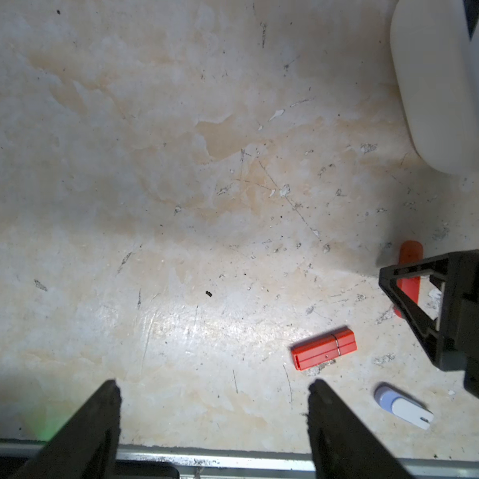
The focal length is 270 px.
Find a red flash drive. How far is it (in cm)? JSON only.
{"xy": [336, 343], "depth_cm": 22.8}
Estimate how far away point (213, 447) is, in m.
0.230
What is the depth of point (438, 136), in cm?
19.0
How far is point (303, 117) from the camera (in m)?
0.211
